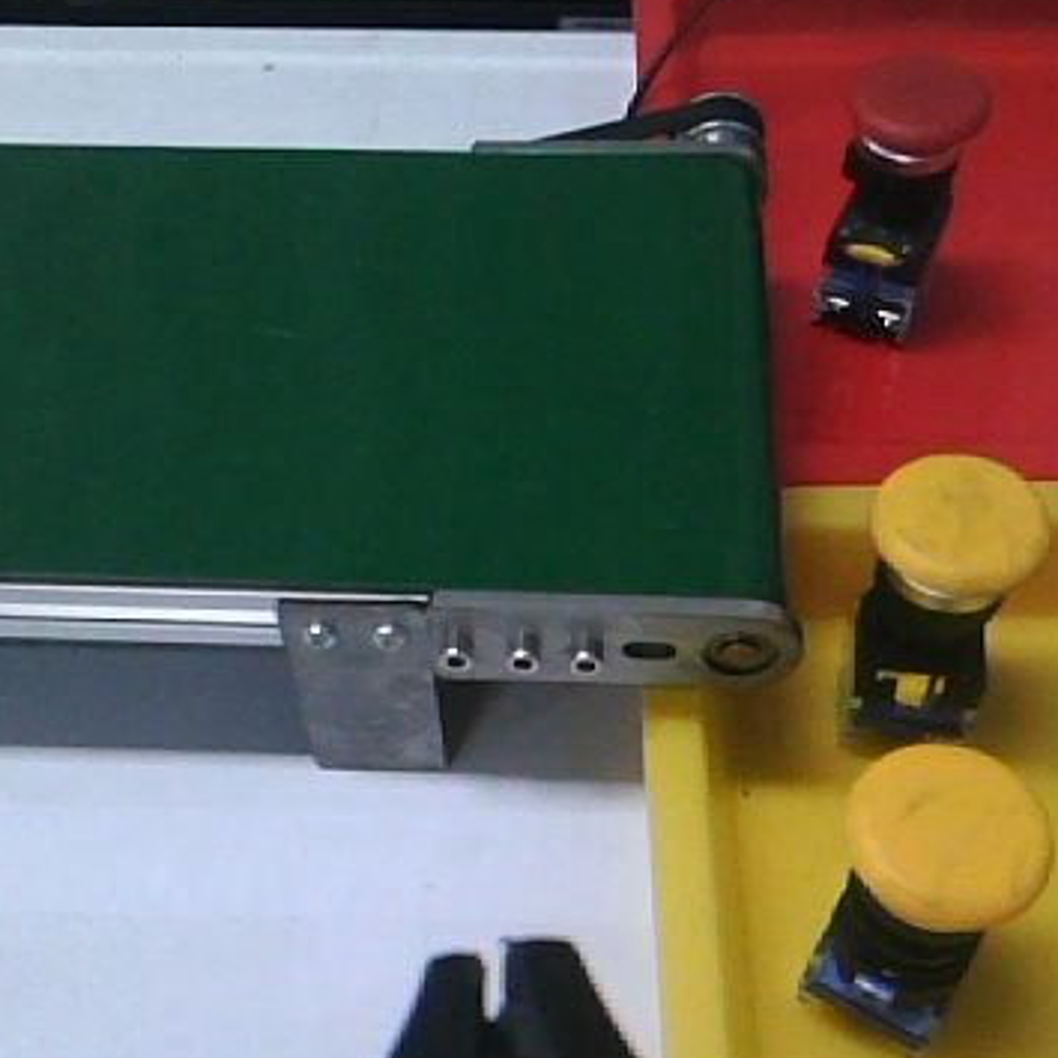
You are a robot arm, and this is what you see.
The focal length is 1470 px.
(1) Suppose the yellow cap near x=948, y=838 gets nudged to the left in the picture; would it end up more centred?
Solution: yes
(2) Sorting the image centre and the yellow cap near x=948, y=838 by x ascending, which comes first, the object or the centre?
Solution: the centre
